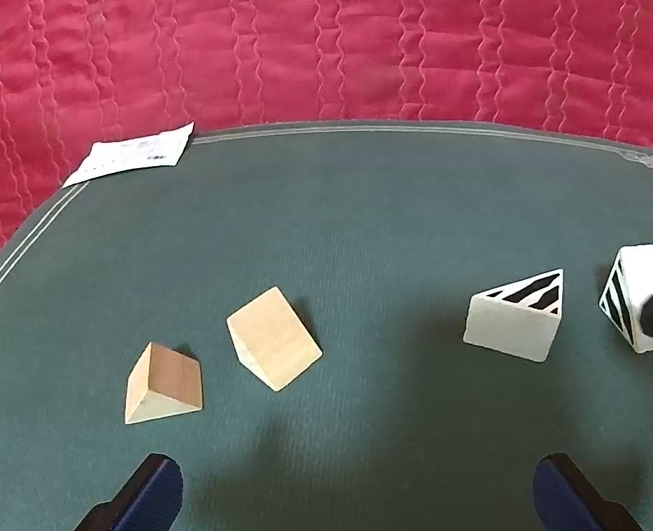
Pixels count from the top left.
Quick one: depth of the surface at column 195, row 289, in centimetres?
25.3 centimetres
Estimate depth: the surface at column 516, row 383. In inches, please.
7.1 inches
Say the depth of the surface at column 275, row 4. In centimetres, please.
45.8 centimetres
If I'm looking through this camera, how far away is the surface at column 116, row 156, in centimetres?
46.3 centimetres
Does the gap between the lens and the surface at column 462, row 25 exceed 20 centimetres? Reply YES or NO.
YES
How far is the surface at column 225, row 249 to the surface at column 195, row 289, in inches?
1.7 inches
